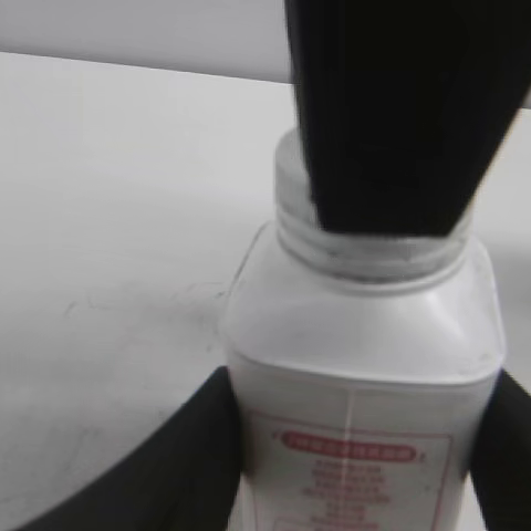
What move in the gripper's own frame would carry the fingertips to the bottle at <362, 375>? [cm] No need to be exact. right by 0 cm; up by 2 cm; back by 2 cm
